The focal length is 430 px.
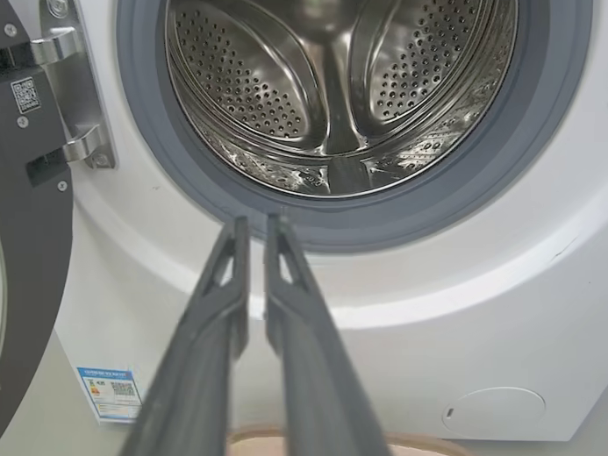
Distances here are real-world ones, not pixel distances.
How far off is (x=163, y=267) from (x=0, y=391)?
167 mm

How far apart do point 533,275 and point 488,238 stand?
5.1 centimetres

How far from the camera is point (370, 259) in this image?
0.425 m

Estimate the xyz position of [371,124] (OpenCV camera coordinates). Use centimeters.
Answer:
(11.7, -18.3, 76.5)

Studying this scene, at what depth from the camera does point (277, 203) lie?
1.430 ft

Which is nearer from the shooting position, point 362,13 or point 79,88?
point 79,88

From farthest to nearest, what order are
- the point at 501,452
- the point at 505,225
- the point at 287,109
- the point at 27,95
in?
the point at 287,109 > the point at 501,452 > the point at 505,225 > the point at 27,95

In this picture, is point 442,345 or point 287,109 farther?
point 287,109

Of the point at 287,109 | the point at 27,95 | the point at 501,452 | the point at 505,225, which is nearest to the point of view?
the point at 27,95

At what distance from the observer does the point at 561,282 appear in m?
0.412

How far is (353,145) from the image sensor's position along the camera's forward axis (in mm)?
778

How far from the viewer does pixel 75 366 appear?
50.1 centimetres

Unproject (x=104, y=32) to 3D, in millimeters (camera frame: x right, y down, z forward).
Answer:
(-149, -147, 303)

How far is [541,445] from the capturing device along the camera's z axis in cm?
59.3

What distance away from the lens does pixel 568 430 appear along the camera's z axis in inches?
22.11

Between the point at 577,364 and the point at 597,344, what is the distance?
0.110 ft

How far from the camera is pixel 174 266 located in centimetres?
42.5

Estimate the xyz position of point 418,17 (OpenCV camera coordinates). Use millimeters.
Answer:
(178, -328, 672)

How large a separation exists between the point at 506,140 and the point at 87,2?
339mm

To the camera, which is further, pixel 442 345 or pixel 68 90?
pixel 442 345

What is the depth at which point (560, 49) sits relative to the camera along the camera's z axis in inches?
12.19

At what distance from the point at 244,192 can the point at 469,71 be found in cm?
48.5

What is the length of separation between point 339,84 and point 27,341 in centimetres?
58.2
